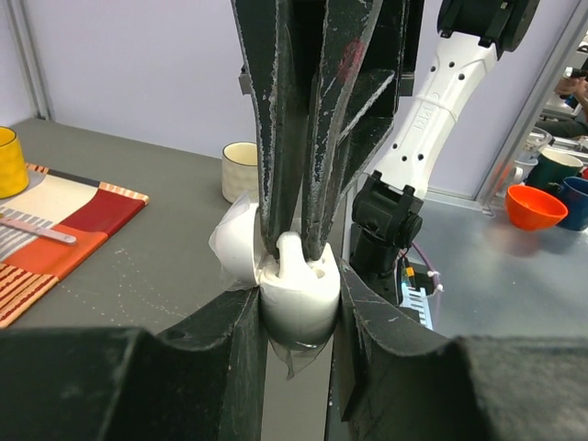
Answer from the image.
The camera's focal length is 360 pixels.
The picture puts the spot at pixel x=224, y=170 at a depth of 0.612 meters.
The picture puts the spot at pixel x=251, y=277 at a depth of 0.103 meters.
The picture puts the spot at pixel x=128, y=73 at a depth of 0.755 meters.
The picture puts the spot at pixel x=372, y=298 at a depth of 0.101 meters.
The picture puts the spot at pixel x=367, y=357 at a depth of 0.059 meters.
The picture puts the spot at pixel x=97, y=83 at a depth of 0.778 meters.
